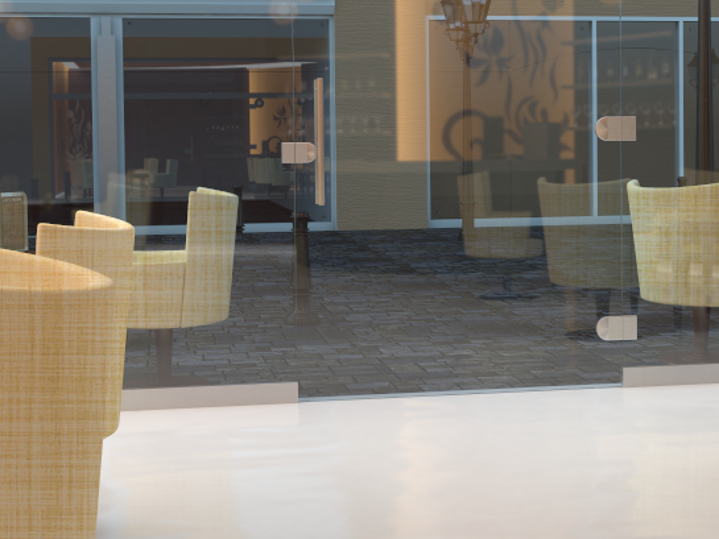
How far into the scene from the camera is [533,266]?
5.80 metres

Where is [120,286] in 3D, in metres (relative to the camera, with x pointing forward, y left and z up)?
(3.53, 0.72, -0.05)

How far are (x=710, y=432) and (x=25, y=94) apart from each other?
11.1 feet

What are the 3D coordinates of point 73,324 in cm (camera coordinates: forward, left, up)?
(190, 46, -9)

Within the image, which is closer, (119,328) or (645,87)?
(119,328)

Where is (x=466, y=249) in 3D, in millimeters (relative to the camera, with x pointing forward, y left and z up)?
(5737, -523, 99)

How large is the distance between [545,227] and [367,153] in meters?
0.97

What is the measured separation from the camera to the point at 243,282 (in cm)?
557

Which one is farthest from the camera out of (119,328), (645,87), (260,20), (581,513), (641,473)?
(645,87)

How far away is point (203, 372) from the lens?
5.58 m

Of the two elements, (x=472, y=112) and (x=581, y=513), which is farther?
(x=472, y=112)

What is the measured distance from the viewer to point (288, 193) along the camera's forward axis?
5564 mm

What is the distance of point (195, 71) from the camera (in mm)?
5434

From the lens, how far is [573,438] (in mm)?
4934

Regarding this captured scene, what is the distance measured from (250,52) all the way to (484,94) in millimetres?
1162

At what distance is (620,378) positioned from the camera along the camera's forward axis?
5938mm

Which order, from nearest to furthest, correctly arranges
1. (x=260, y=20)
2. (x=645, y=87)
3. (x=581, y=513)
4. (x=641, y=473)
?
(x=581, y=513) < (x=641, y=473) < (x=260, y=20) < (x=645, y=87)

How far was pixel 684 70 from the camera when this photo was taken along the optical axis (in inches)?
230

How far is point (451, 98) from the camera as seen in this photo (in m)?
5.65

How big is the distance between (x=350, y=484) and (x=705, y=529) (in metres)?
1.25

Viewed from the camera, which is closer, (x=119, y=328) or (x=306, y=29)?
(x=119, y=328)

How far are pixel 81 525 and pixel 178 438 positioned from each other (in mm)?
3005

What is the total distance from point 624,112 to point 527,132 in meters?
0.52
